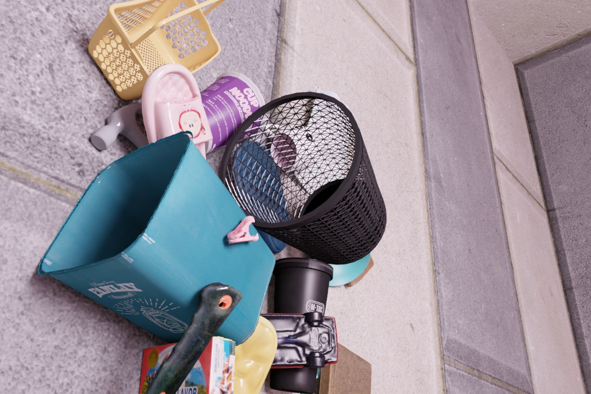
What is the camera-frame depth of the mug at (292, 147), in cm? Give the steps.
Edges: (269, 147), (316, 147)
Actual span parallel to the image plane ~ 9.3 cm
Apparent span = 316 - 269 = 47 px
Focal length ~ 500 px
Depth = focal length * actual span / apparent span = 500 * 9.3 / 47 = 98.9 cm
